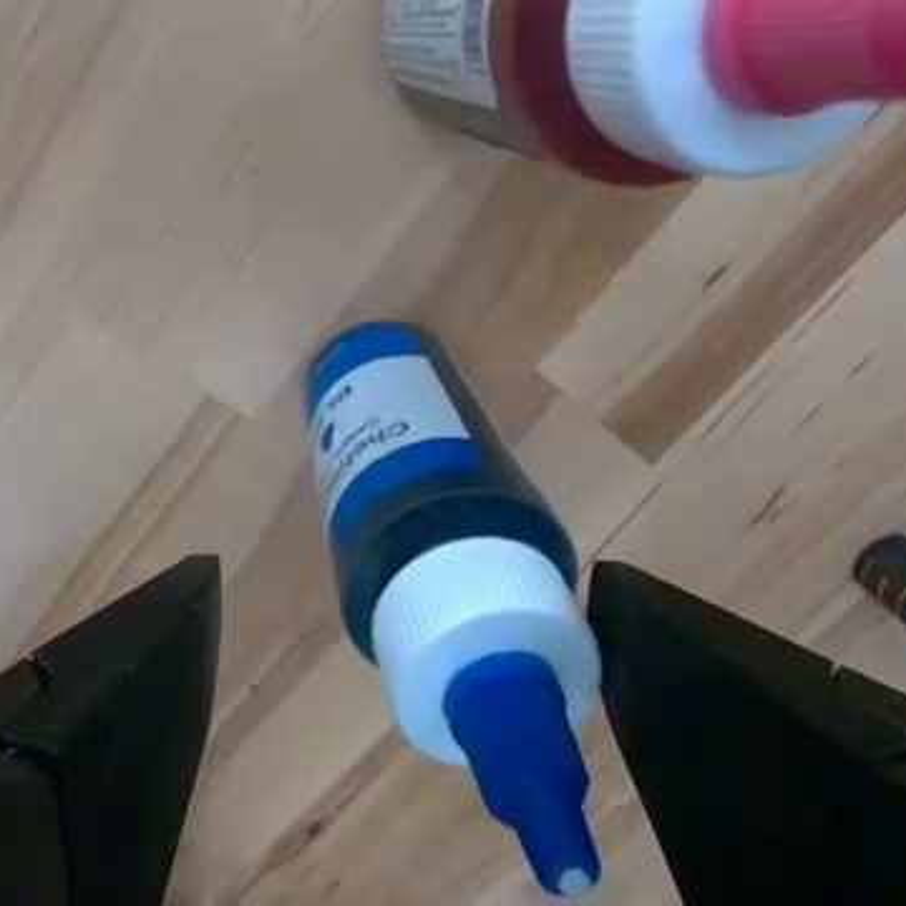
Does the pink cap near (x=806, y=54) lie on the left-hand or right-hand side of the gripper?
right

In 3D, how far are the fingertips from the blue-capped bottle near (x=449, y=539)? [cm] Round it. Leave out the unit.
1

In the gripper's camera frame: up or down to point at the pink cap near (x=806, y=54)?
up

